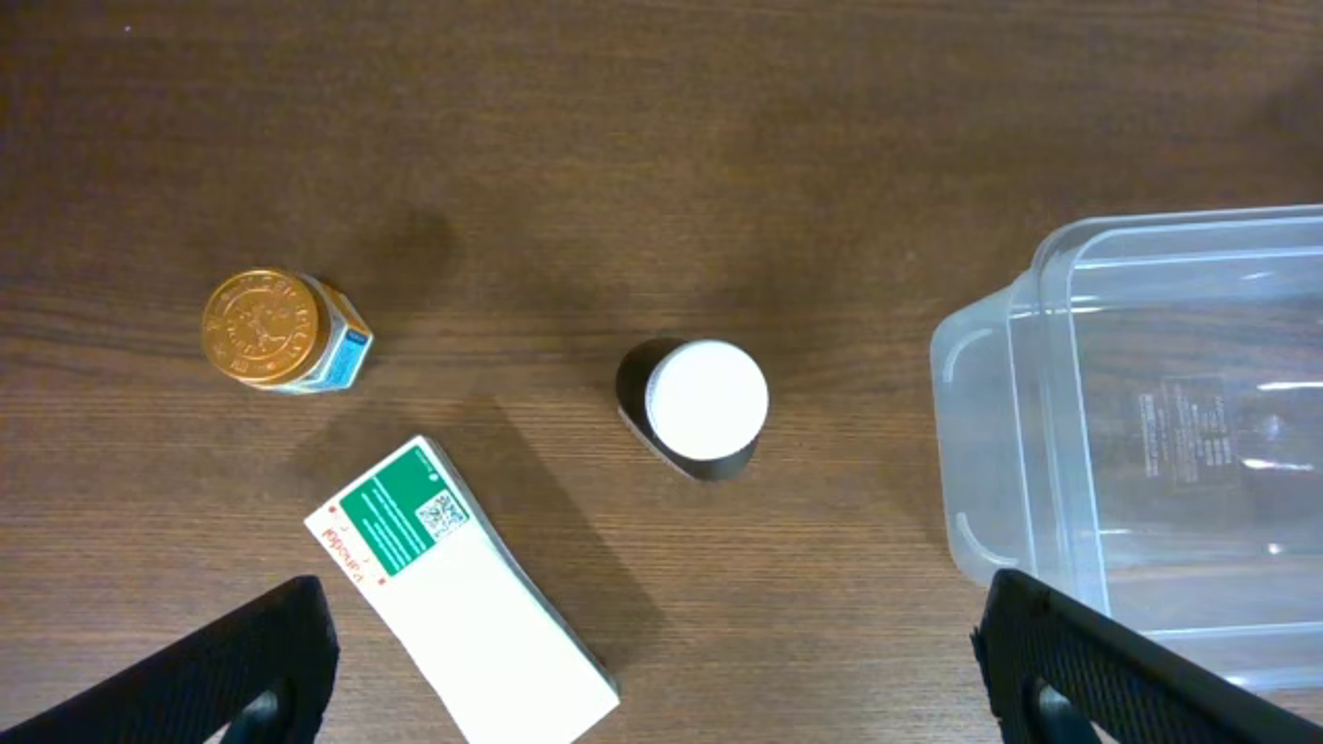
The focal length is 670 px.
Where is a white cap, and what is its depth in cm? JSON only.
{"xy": [705, 383], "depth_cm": 16.4}
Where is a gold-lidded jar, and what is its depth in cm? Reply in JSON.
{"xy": [286, 337], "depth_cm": 22.1}
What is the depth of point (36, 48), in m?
0.280
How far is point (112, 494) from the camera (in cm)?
26.1
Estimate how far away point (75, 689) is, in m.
0.252
